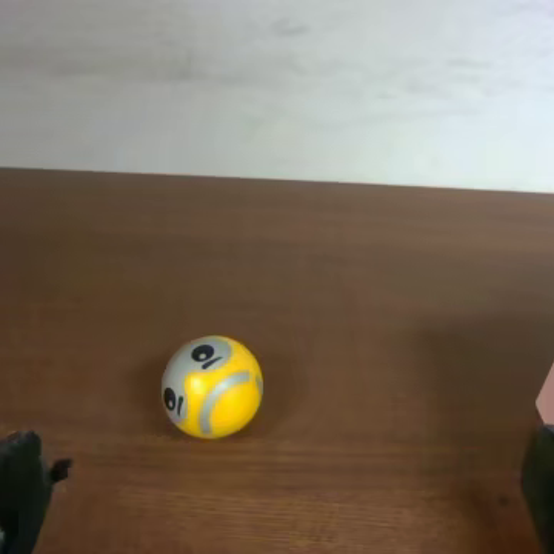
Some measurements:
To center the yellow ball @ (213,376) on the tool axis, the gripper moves 4.3 centimetres to the left and 9.7 centimetres down.
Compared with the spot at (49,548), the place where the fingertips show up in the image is higher.
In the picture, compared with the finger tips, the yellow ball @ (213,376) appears higher.
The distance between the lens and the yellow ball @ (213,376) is 27.4 centimetres.
